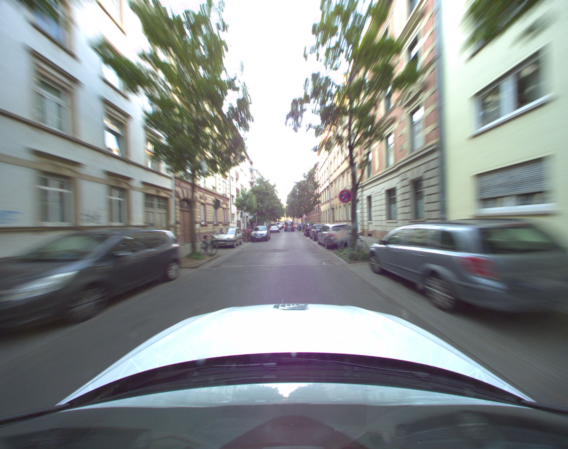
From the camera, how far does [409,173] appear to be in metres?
11.4

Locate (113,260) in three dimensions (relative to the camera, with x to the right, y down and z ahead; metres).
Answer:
(-3.57, 0.76, 4.34)

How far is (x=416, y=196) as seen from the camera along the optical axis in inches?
446

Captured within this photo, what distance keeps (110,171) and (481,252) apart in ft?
43.7

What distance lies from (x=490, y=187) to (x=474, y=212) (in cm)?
99

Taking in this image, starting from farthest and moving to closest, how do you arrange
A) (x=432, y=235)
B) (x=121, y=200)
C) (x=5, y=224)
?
1. (x=121, y=200)
2. (x=5, y=224)
3. (x=432, y=235)

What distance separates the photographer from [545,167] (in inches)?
219

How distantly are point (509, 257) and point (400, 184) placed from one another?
33.8ft

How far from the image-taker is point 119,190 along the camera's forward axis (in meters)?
10.9

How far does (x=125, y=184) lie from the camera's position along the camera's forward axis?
35.7 feet

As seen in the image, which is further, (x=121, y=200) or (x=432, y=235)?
(x=121, y=200)

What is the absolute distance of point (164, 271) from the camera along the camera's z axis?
19.5 ft

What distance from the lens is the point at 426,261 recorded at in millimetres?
3905

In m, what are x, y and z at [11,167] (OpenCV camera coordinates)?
(-8.28, -1.63, 6.36)

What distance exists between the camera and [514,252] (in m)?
2.91

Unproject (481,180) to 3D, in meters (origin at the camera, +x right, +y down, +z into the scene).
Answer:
(6.80, -1.49, 7.48)

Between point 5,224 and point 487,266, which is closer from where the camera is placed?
point 487,266

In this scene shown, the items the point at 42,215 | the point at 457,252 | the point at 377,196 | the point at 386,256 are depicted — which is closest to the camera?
the point at 457,252

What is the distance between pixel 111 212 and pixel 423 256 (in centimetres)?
1302

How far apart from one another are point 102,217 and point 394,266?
11.7m

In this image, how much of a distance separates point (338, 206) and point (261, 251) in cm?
1815

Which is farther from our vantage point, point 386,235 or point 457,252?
point 386,235

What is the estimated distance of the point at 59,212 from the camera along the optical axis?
8113 millimetres
